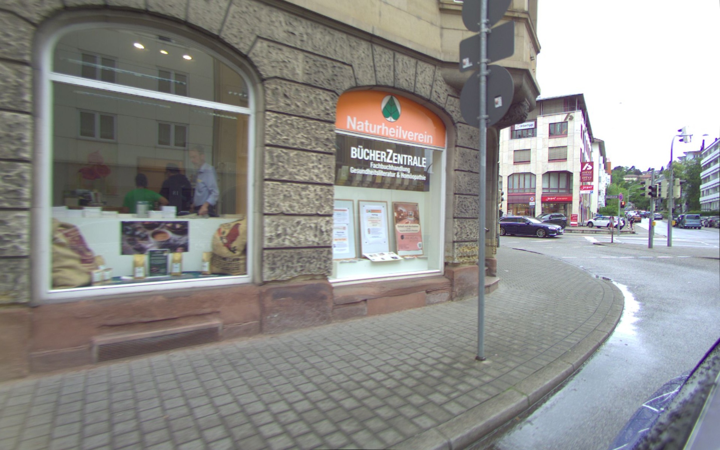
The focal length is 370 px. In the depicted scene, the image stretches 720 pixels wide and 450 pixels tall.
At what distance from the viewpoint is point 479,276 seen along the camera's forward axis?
6.54 m

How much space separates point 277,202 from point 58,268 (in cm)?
213

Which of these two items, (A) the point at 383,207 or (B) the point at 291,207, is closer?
(B) the point at 291,207

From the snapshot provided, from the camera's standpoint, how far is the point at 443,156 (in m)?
6.37

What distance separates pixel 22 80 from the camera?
305 centimetres

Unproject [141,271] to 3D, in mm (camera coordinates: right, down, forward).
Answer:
(-2329, 530, 4049)

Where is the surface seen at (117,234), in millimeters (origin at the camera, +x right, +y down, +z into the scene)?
(-2622, 141, 4102)

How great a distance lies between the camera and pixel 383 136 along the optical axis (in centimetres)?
559

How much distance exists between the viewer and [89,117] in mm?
7247

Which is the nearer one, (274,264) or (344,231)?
(274,264)

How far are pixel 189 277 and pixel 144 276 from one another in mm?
504

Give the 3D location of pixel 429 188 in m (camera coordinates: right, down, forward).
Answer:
(1.35, -0.57, 6.75)

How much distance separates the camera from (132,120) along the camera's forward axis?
7.65 m

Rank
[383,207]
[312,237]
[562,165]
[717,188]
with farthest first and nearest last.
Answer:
1. [717,188]
2. [562,165]
3. [383,207]
4. [312,237]

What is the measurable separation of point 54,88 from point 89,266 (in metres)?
1.60

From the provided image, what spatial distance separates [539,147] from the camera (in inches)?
1924

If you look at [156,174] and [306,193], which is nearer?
[306,193]

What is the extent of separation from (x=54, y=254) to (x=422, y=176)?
188 inches

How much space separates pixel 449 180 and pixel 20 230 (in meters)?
5.46

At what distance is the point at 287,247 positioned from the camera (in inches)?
175

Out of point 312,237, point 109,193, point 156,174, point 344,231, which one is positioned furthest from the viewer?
point 156,174

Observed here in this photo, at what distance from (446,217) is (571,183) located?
170ft

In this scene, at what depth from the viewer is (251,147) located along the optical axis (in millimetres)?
4404
